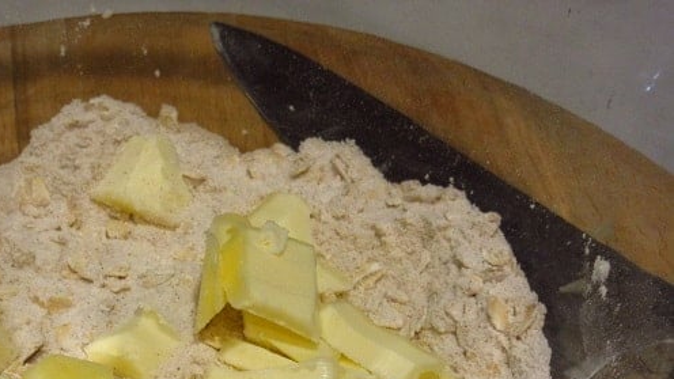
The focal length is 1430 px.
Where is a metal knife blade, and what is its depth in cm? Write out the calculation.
Pixel: (439, 162)
Opposite edges: (215, 23), (671, 337)
Apparent size = √((671 − 215)² + (337 − 23)²) = 554 px
Real size ≈ 13.4 cm
Depth = focal length × real size ÷ apparent size = 1430 × 13.4 ÷ 554 = 34.6 cm
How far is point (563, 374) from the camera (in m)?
0.317
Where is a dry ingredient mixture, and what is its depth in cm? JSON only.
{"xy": [159, 272], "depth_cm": 34.1}
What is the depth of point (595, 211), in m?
0.331
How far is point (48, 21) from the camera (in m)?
0.373
